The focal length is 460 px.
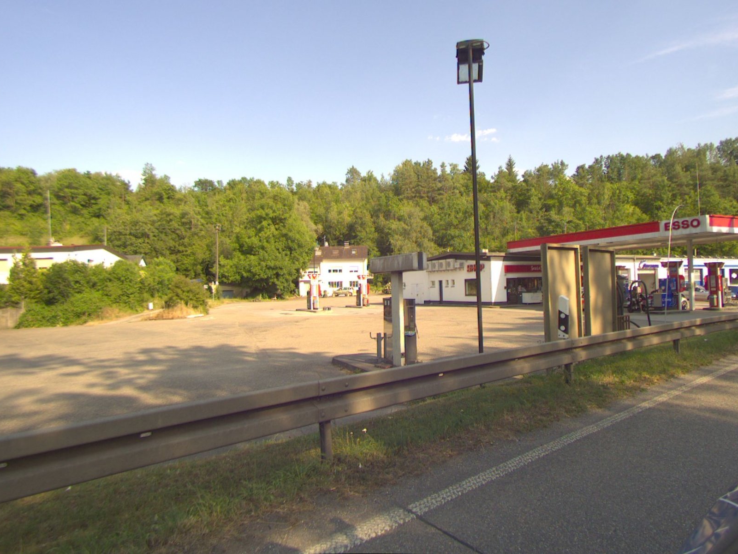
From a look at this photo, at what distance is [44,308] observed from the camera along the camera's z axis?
39151mm

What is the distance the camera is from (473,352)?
12.7 metres

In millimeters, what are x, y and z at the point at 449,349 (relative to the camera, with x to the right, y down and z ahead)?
(2346, 2015, 13303)

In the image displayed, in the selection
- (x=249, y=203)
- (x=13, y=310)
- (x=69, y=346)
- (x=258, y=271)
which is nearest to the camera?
(x=69, y=346)

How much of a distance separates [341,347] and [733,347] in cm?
973

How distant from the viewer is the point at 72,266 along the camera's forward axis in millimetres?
41971

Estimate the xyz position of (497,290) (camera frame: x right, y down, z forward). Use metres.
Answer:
(10.67, 1.08, 37.90)

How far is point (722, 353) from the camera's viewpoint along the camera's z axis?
8583mm

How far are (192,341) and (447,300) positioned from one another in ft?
98.4

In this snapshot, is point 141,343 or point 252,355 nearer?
point 252,355

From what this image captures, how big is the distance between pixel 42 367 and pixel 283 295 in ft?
194

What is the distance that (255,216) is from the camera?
6870 cm

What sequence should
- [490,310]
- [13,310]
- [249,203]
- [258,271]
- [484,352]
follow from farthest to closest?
[249,203] → [258,271] → [13,310] → [490,310] → [484,352]

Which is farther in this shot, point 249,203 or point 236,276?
point 249,203

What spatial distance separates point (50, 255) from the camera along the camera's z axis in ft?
161

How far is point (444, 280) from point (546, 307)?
36173mm

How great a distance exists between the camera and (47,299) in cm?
4120

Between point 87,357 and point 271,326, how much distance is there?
9909 millimetres

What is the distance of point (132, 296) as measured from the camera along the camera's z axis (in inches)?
1734

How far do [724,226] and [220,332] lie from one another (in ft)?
90.1

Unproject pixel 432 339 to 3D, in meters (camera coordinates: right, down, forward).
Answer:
(2.18, 2.07, 15.78)

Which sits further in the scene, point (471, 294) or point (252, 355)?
point (471, 294)

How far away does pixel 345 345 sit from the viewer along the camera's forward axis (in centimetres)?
1513
